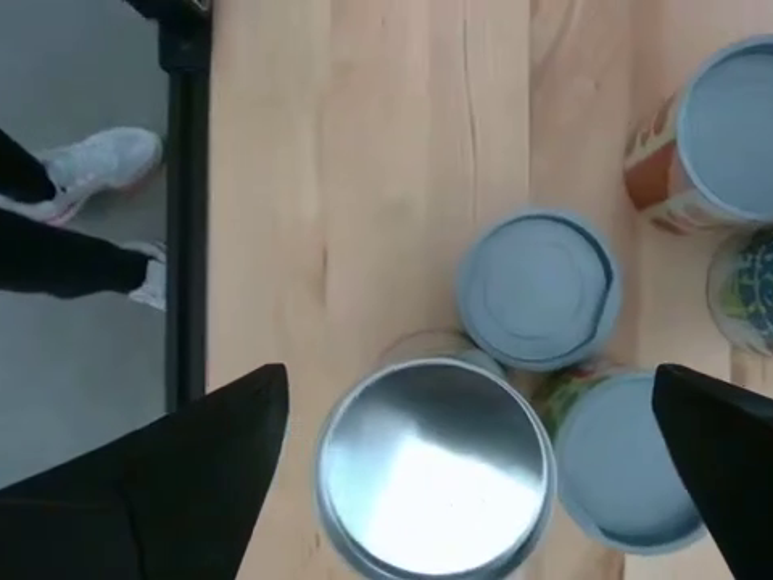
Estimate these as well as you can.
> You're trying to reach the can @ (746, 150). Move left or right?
right
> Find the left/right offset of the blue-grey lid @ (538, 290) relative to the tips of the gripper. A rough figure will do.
right 3 cm
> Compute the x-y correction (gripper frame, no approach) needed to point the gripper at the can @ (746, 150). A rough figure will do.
right 10 cm and up 4 cm
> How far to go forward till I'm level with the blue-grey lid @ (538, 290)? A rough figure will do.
10 cm
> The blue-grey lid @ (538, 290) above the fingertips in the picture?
yes
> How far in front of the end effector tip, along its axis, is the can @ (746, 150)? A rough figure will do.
10 cm
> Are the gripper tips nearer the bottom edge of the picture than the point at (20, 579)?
no
